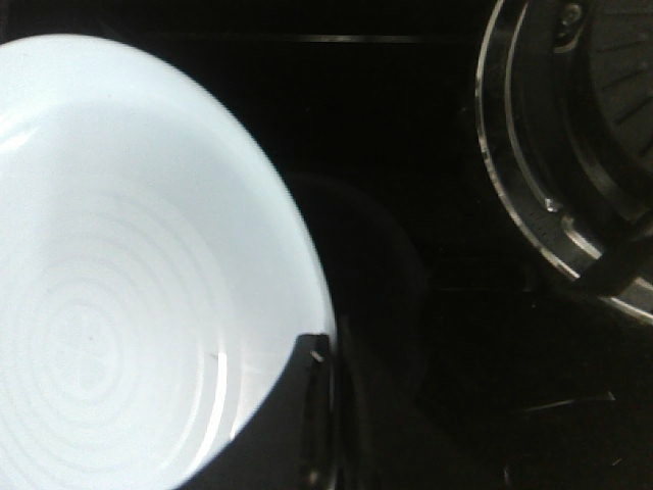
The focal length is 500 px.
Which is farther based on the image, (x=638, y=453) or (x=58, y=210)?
(x=638, y=453)

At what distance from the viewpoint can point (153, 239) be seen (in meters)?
0.140

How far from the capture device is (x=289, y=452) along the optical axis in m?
0.069

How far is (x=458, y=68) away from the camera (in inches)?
8.11

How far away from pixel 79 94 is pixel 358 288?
12.3cm

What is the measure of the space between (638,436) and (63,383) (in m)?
0.188

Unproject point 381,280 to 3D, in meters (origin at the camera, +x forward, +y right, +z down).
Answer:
(0.206, 0.024, 0.019)

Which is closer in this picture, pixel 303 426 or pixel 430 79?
pixel 303 426

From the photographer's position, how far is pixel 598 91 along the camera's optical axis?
15.7 cm

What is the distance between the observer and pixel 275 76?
0.229 m

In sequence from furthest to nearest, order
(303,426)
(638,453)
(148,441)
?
(638,453)
(148,441)
(303,426)

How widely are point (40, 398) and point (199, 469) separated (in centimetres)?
5.4

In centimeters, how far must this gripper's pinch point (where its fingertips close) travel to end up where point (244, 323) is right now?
3.0

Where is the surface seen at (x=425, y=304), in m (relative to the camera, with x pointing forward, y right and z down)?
(0.200, 0.041, 0.028)

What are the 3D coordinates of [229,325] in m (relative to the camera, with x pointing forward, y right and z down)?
(0.135, -0.025, 0.025)

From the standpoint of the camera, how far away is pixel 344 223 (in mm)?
212

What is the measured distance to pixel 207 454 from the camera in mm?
136

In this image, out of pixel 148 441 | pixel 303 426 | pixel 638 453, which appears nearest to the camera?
pixel 303 426

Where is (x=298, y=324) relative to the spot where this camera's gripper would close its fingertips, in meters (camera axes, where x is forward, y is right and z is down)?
(0.010, -0.009, -0.009)

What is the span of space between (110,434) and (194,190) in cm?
7.4

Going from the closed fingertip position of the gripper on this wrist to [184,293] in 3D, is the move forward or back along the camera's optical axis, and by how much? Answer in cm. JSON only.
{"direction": "forward", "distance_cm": 2.2}

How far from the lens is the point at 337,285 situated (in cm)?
21.1

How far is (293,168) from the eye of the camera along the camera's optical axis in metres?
0.221

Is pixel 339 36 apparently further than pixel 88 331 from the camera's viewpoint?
Yes

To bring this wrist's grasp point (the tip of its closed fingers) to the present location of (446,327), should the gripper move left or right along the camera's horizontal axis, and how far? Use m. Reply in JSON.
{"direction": "right", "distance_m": 0.045}

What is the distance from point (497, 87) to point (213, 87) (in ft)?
0.415
